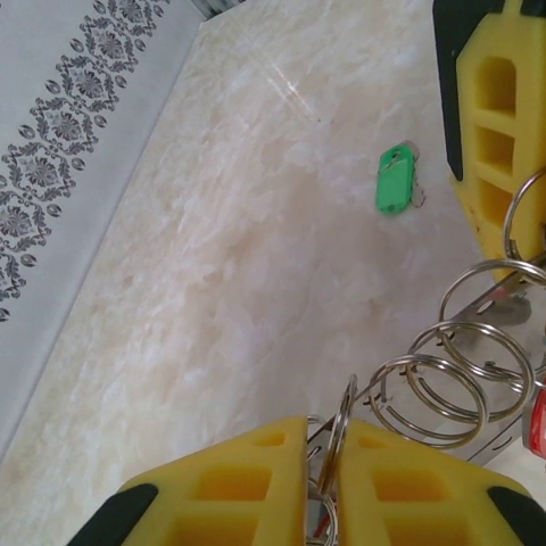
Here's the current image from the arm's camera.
Which half of the photo could you skip when looking for the green tag seen at 394,190, right or left?
Answer: left
Suppose the green tag seen at 394,190 and a cup placed at the exact middle of the image trade positions. Which way does the cup travel, left or right?
Answer: right
